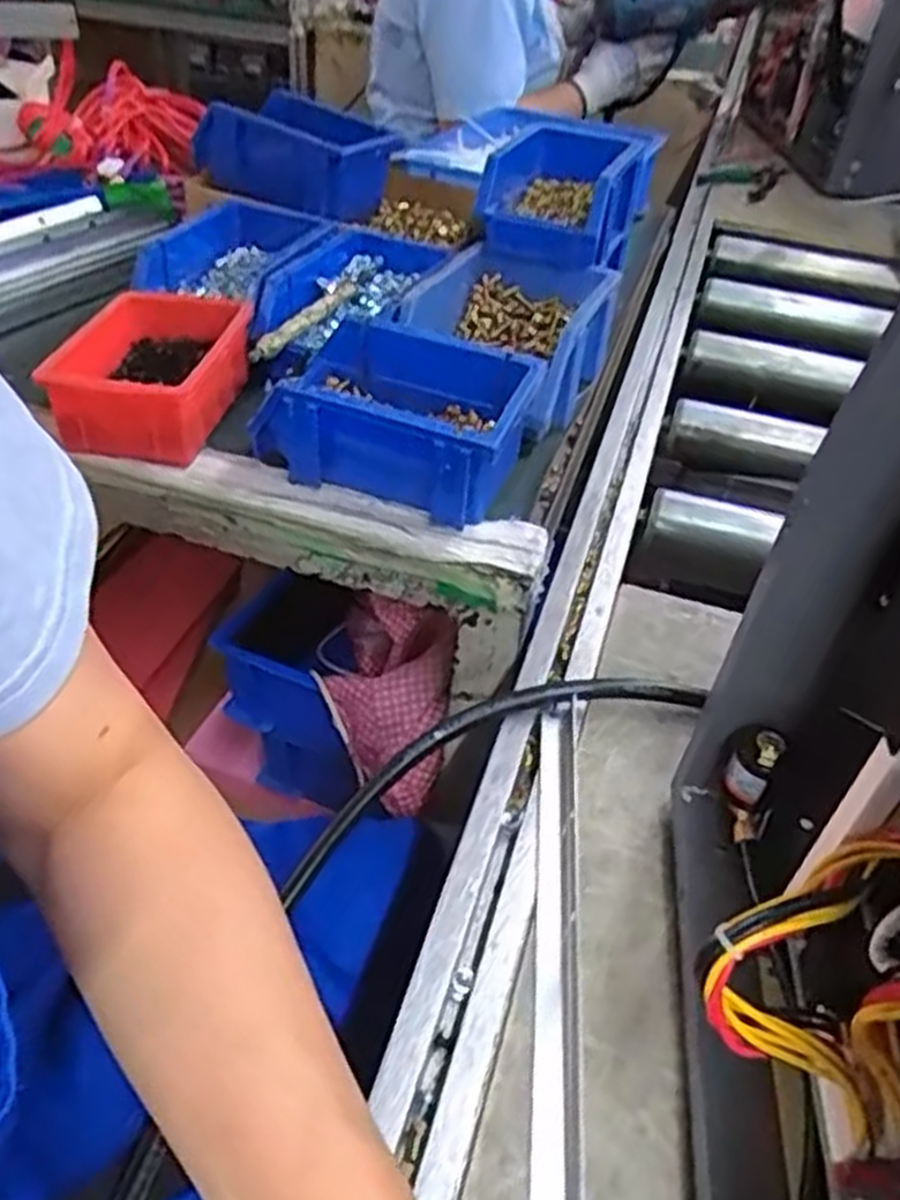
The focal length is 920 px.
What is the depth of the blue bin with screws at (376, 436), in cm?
58.8
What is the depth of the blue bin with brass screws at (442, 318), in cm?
68.3
